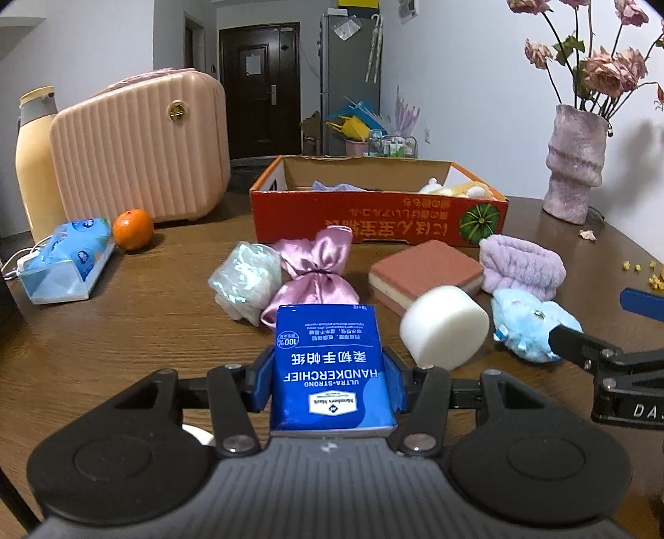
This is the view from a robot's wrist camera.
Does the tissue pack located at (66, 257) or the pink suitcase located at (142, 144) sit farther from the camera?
the pink suitcase
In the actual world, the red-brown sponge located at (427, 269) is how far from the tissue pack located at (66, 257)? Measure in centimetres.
about 39.1 centimetres
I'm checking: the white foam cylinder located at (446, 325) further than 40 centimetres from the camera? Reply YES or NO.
NO
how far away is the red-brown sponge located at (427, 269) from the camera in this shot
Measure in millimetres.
about 279 millimetres
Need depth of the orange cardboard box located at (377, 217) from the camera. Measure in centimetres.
about 36.7 centimetres
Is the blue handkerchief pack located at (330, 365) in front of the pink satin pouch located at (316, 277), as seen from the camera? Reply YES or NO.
YES
